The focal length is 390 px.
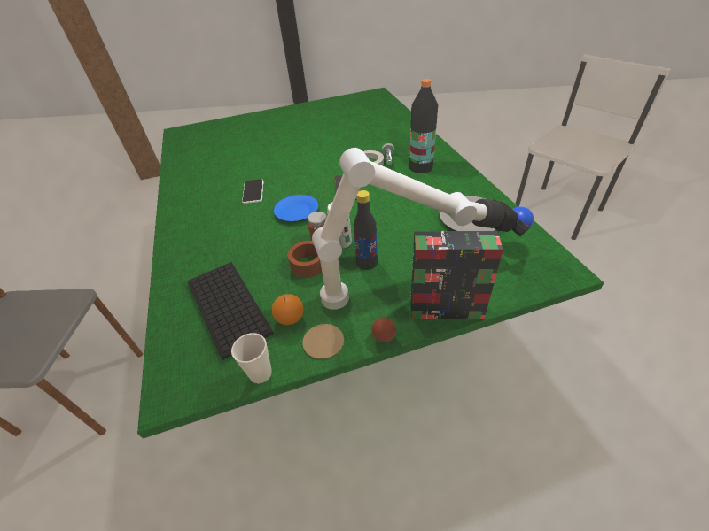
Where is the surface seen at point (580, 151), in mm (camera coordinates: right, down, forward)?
(1251, -629, 2135)

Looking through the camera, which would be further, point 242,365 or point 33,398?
point 33,398

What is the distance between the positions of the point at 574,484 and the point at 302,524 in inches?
38.43

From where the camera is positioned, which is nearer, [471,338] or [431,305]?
[431,305]

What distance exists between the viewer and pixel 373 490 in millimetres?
1409

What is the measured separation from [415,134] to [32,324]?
160.8 cm

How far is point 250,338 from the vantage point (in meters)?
0.823

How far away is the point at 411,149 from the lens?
4.529ft

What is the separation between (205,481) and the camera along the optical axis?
1.469 m

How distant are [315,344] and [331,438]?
0.828m

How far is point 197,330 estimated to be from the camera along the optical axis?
962mm

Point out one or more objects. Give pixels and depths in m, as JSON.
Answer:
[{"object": "bottle", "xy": [423, 129], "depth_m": 1.304}, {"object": "keyboard", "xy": [228, 307], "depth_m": 0.992}, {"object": "plate", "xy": [295, 207], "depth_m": 1.309}]

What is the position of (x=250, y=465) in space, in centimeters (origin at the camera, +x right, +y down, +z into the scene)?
(-40.5, 77.7, 150.2)

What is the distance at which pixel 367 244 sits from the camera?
1.012 meters

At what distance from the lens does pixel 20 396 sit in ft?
5.854

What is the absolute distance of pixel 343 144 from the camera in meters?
1.623

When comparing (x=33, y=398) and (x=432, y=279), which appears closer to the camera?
(x=432, y=279)

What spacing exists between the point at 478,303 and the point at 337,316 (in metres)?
0.339
